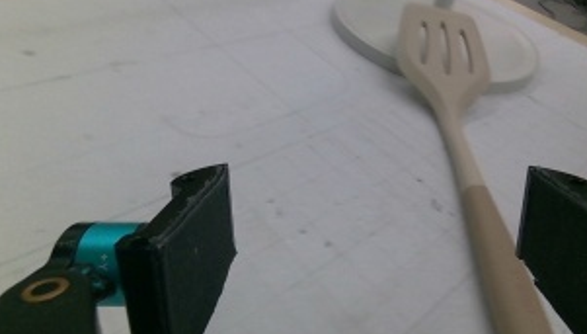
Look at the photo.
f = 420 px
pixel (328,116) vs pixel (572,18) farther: pixel (572,18)
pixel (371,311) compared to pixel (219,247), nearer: pixel (219,247)
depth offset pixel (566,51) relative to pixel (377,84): 10.9 centimeters
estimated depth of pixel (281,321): 17.9 centimeters
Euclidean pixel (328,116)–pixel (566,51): 32.9 centimeters
